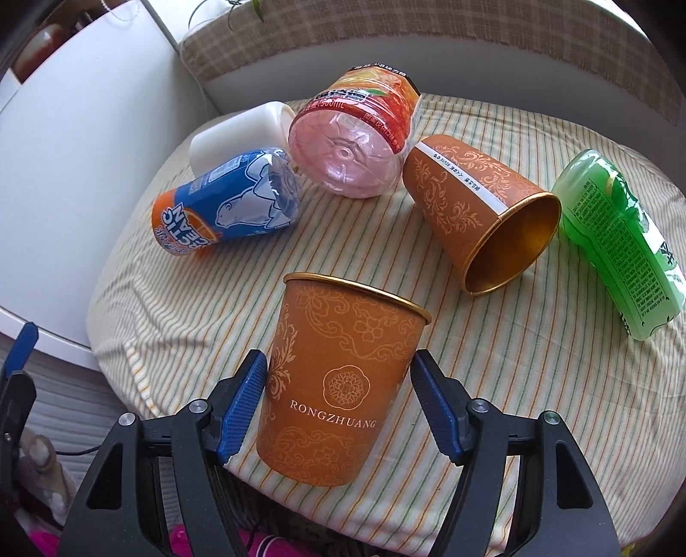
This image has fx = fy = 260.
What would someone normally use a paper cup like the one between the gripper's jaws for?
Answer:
It is normally used for holding a drink.
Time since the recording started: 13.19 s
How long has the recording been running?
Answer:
The recording has been running for 13.19 seconds.
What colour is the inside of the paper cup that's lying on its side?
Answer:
The inside of that cup is gold.
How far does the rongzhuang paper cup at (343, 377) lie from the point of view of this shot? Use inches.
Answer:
3.5 inches
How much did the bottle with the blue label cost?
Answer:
Can't tell from the photo.
